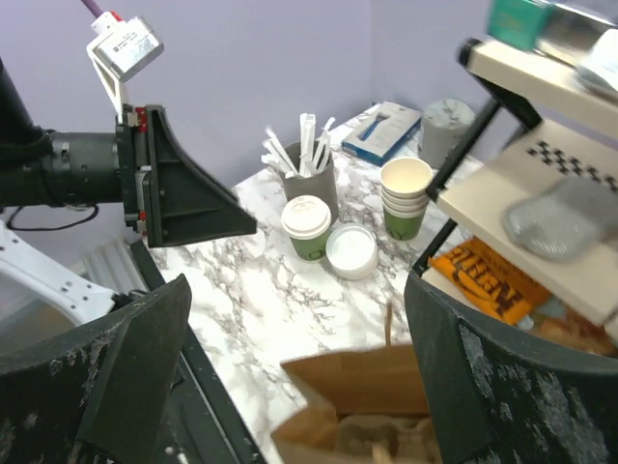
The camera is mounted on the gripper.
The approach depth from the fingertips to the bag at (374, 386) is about 2.2 inches.
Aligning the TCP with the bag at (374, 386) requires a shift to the right.
